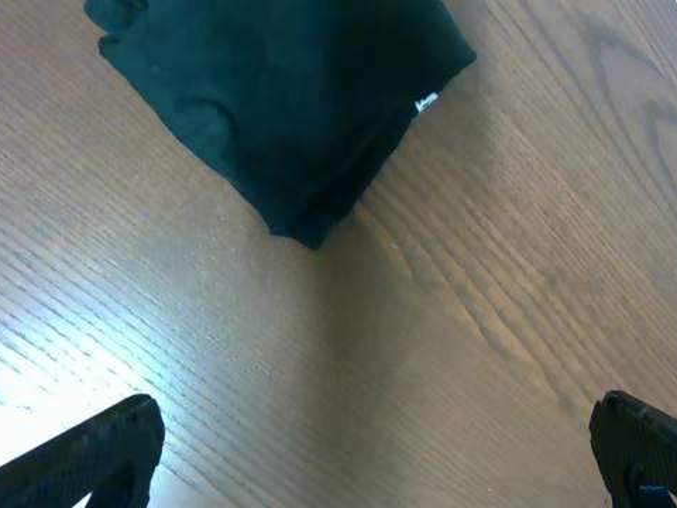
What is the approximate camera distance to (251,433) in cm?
28.4

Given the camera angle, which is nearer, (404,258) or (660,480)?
(660,480)

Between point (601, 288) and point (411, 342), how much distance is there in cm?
17.4

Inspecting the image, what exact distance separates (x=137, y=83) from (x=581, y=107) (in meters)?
0.319

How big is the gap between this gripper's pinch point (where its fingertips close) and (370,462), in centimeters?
23.4

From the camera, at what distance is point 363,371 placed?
30.3 centimetres

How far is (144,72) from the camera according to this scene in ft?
0.782

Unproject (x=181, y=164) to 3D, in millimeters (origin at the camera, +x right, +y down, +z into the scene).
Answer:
(-91, -52, 274)

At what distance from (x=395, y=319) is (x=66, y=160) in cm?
21.4

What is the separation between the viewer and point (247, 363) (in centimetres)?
28.3

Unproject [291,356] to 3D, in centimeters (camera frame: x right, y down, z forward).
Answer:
(-2.9, 6.4, 29.1)

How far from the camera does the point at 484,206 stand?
0.328 meters

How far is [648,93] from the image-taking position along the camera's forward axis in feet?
1.219

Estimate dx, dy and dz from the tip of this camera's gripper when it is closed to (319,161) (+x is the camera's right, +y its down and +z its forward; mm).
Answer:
(-18, -87, 170)

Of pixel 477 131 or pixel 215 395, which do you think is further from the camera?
pixel 477 131

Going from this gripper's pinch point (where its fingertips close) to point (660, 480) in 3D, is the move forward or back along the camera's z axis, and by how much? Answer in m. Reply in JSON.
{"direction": "back", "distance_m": 0.024}

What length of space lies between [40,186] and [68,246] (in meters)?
0.034

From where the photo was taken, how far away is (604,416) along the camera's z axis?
0.286 feet

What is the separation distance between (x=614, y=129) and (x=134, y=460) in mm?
408

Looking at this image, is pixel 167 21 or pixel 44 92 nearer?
pixel 167 21

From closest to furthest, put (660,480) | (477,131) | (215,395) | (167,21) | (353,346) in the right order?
1. (660,480)
2. (167,21)
3. (215,395)
4. (353,346)
5. (477,131)

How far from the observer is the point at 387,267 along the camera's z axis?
0.307 meters

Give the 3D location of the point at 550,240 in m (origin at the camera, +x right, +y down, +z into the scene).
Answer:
(0.165, -0.010, 0.343)

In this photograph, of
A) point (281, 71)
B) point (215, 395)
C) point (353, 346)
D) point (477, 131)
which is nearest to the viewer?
point (281, 71)

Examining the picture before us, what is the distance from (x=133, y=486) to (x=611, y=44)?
0.439 metres

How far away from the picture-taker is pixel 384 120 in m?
0.270

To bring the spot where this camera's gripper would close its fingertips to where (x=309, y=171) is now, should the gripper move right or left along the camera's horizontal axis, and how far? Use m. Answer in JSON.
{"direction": "left", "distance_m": 0.023}
